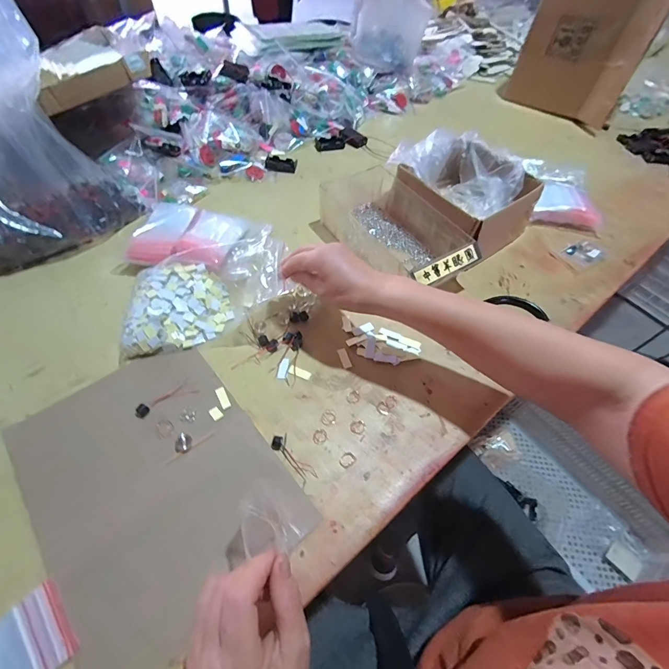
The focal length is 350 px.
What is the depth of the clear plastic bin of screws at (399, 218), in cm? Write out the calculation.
Endpoints: (334, 180), (452, 277)
Physical size ≈ 23.4 cm
Size in the image = √((452 - 334)² + (277 - 180)²) = 153 px
Depth = focal length · physical size / size in the image = 350 · 23.4 / 153 = 53.5 cm
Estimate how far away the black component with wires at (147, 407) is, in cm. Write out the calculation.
Endpoints: (135, 416), (193, 388)
Physical size ≈ 7.2 cm
Size in the image = √((193 - 135)² + (416 - 388)²) = 64 px
Depth = focal length · physical size / size in the image = 350 · 7.2 / 64 = 39.4 cm
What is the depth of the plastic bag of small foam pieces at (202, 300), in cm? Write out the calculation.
Endpoints: (120, 339), (284, 283)
Physical size ≈ 23.6 cm
Size in the image = √((284 - 120)² + (339 - 283)²) = 173 px
Depth = focal length · physical size / size in the image = 350 · 23.6 / 173 = 47.7 cm
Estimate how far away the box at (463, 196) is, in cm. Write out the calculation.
Endpoints: (400, 144), (508, 244)
Physical size ≈ 23.9 cm
Size in the image = √((508 - 400)² + (244 - 144)²) = 147 px
Depth = focal length · physical size / size in the image = 350 · 23.9 / 147 = 56.9 cm
